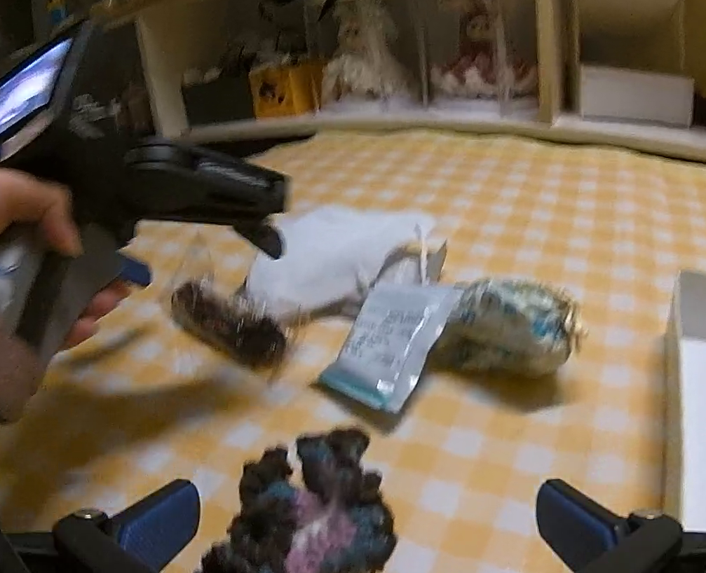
> What distance separates the surface at 338,69 from the camera?
1) 807 millimetres
2) 1490 millimetres
1
> The surface at 52,285: less than 400 millimetres from camera?
1) No
2) Yes
2
> Could you estimate how far the surface at 379,528 is from the camera?
1) 870 millimetres
2) 497 millimetres
3) 283 millimetres
4) 162 millimetres
4
> depth from camera for the surface at 278,550
1) 400 millimetres
2) 108 millimetres
3) 259 millimetres
4) 167 millimetres
4
